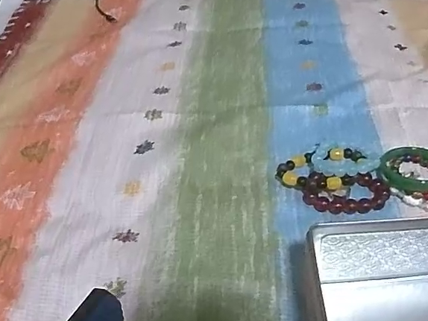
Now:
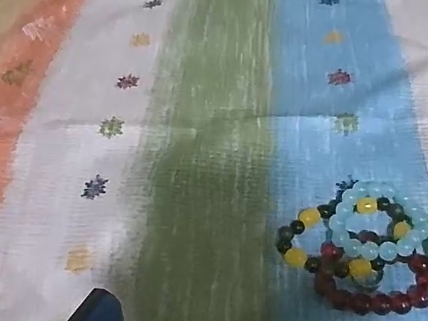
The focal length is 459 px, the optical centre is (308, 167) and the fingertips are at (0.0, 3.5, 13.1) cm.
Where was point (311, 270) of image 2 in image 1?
[301, 186]
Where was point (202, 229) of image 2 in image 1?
[222, 168]
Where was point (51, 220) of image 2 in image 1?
[109, 168]
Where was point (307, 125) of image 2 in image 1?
[293, 111]
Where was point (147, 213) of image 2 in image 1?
[184, 158]
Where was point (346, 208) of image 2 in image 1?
[321, 156]
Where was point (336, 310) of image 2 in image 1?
[319, 211]
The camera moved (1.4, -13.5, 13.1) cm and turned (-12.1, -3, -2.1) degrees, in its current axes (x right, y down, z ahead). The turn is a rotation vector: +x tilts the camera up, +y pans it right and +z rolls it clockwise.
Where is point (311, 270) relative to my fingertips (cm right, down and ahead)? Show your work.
Same point in image 1: (301, 186)
Lens distortion: small
Without the rotation = (301, 186) rotated by (12.1, 3, 2.1) degrees = (326, 88)
Disparity in y = 88 - 270 = -182 px
Pixels from centre = 88 - 167 = -79 px
Depth = (focal length * move down - pixels from centre * move ahead) / disparity = (459 * (-13.5) - (-79) * 13.1) / (-182) = (-6196.5 - (-1034.9)) / (-182) = -5161.6 / (-182) = 28.4 cm
Right of the camera = (x - centre x) * depth / focal length = (311 - 308) * 28.4 / 459 = 0.2 cm
Down from the camera = (y - centre y) * depth / focal length = (270 - 167) * 28.4 / 459 = 6.4 cm
Offset = (right, down, depth) - fingertips = (0.2, 6.4, 28.4) - (0.0, 3.5, 13.1) = (0.2, 2.9, 15.3) cm
Between the fingers? no
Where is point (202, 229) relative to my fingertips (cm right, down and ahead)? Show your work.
Same point in image 1: (222, 168)
Lens distortion: small
Without the rotation = (222, 168) rotated by (12.1, 3, 2.1) degrees = (247, 67)
Disparity in y = 67 - 229 = -162 px
Pixels from centre = 67 - 167 = -100 px
Depth = (focal length * move down - pixels from centre * move ahead) / disparity = (459 * (-13.5) - (-100) * 13.1) / (-162) = (-6196.5 - (-1310)) / (-162) = -4886.5 / (-162) = 30.2 cm
Right of the camera ~ -7.2 cm
Down from the camera ~ 4.2 cm
Offset = (right, down, depth) - fingertips = (-7.2, 4.2, 30.2) - (0.0, 3.5, 13.1) = (-7.2, 0.7, 17.1) cm
Between the fingers? no
